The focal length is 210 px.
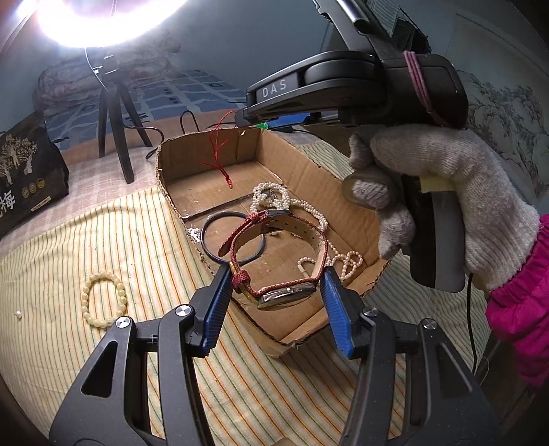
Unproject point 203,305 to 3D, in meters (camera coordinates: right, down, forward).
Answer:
(-0.030, 0.037, 0.080)

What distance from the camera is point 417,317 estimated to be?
19.1cm

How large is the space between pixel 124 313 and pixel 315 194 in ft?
0.847

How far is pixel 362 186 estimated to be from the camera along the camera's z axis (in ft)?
0.366

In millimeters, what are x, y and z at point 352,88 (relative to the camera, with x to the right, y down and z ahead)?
(33, -54, 73)

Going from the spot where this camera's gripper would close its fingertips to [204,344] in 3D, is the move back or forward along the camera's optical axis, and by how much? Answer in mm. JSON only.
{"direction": "back", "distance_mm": 67}

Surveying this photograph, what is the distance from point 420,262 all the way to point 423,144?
2.90 inches

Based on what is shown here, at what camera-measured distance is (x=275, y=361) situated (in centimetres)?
14.9

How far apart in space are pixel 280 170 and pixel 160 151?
17.1cm

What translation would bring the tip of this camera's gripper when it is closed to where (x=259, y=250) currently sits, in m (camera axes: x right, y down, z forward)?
(-0.015, 0.000, 0.087)

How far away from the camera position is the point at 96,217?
19.8 centimetres

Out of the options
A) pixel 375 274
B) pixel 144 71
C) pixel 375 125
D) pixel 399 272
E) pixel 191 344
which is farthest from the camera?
pixel 144 71

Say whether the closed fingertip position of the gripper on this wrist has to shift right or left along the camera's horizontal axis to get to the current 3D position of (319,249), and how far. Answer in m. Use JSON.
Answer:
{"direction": "right", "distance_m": 0.027}

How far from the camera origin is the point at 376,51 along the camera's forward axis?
0.069 metres

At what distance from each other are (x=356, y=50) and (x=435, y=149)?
0.206ft

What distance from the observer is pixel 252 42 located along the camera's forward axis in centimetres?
124.2

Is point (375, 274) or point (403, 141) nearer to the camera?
point (403, 141)

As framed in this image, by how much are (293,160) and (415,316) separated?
0.262 m

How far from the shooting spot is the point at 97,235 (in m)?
0.185

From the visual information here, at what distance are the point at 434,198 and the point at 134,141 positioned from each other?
1.543ft

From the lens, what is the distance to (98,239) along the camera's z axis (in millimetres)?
182

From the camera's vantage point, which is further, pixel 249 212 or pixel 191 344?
pixel 249 212

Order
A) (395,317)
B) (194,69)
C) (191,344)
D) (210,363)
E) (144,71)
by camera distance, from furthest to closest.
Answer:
(194,69)
(144,71)
(395,317)
(210,363)
(191,344)

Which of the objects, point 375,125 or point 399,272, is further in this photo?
point 399,272

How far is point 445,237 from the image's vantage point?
0.297ft

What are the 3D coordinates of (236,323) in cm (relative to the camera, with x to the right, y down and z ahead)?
(-3.3, 9.2, 16.6)

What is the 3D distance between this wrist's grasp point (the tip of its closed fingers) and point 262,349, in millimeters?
81
